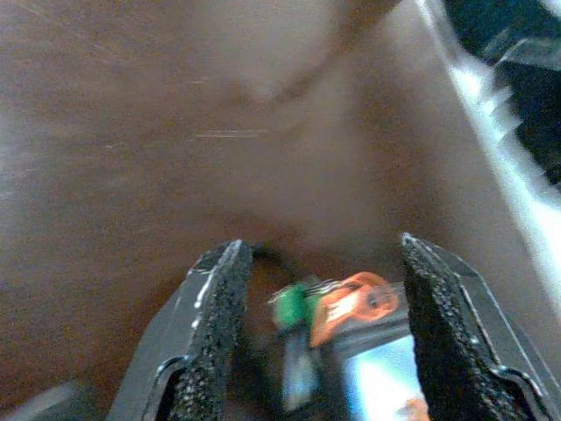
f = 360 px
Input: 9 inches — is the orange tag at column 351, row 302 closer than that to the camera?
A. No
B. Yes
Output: B
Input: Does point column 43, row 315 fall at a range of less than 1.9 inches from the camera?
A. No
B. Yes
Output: A
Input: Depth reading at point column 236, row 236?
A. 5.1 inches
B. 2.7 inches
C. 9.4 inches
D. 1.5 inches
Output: A
